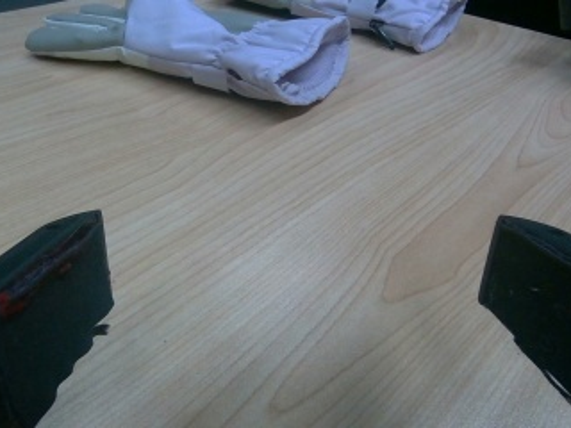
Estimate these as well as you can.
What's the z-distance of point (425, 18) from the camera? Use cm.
32 centimeters from the camera.
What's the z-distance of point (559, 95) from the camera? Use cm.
29 centimeters from the camera.
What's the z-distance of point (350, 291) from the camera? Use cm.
15 centimeters from the camera.
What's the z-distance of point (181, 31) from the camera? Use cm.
25 centimeters from the camera.
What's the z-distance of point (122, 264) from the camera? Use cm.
15 centimeters from the camera.
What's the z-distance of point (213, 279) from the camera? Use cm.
15 centimeters from the camera.
